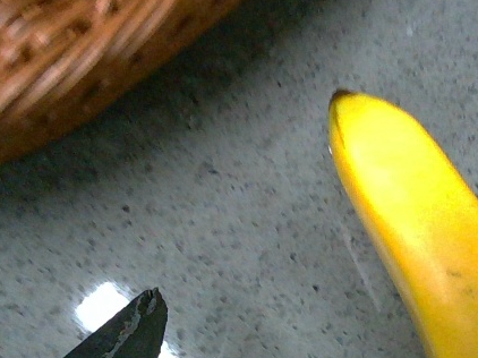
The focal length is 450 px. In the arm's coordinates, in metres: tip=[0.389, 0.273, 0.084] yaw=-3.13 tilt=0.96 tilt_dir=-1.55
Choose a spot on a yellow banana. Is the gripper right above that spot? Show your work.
Yellow banana: at (463, 287)
Where the gripper would land: (320, 334)
Gap right in the image ≈ 0.038 m
Gap up in the image ≈ 0.009 m
Image right, in the arm's axes = (cos(yaw), sin(yaw)) = (cos(-3.13), sin(-3.13)) = (-1.000, -0.012)
Image up, in the arm's axes = (-sin(yaw), cos(yaw)) = (0.012, -1.000)
Move = gap right · image right + gap up · image up = 0.038 · (-1.000, -0.012) + 0.009 · (0.012, -1.000) = (-0.038, -0.009) m
New position = tip + move = (0.389, 0.273) + (-0.038, -0.009) = (0.351, 0.264) m
Length of the move = √((-0.038)² + (-0.009)²) = 0.039 m
Lined up (within 0.02 m)? 0.039 ≥ 0.02, so no
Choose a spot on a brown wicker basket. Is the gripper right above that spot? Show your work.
Brown wicker basket: at (36, 54)
Where the gripper would land: (320, 334)
Gap right in the image ≈ -0.071 m
Gap up in the image ≈ 0.054 m
Image right, in the arm's axes = (cos(yaw), sin(yaw)) = (cos(-3.13), sin(-3.13)) = (-1.000, -0.012)
Image up, in the arm's axes = (-sin(yaw), cos(yaw)) = (0.012, -1.000)
Move = gap right · image right + gap up · image up = -0.071 · (-1.000, -0.012) + 0.054 · (0.012, -1.000) = (0.072, -0.053) m
New position = tip + move = (0.389, 0.273) + (0.072, -0.053) = (0.461, 0.220) m
Length of the move = √(0.072² + (-0.053)²) = 0.089 m
Lined up (within 0.02 m)? 0.089 ≥ 0.02, so no
